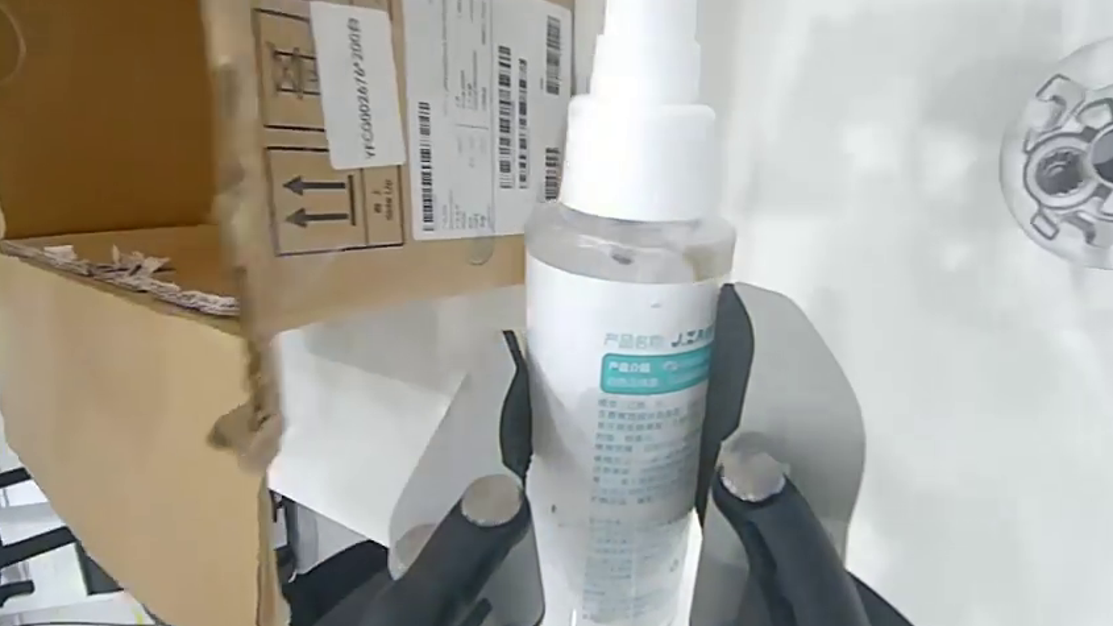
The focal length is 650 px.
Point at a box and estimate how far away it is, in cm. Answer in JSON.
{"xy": [231, 78], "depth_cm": 17.5}
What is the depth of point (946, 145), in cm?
23.5
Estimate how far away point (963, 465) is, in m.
0.25
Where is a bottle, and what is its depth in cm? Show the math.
Location: (628, 262)
Opposite edges: (525, 280), (714, 309)
Size in the image = sqrt((714 - 525)^2 + (309 - 280)^2) = 191 px
Real size: about 3.2 cm
Depth = focal length * real size / size in the image = 650 * 3.2 / 191 = 10.9 cm
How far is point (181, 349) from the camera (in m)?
0.21
